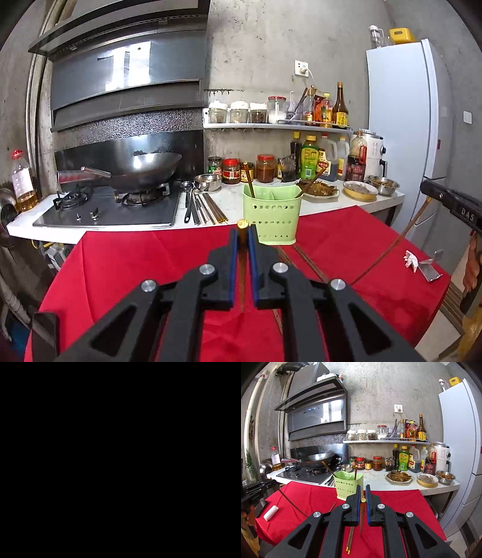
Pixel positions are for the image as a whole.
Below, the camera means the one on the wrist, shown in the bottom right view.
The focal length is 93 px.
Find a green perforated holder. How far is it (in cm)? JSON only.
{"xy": [346, 485], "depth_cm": 42.6}
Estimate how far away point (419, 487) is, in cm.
53.6
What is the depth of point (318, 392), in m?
0.614
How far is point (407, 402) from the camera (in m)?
0.711
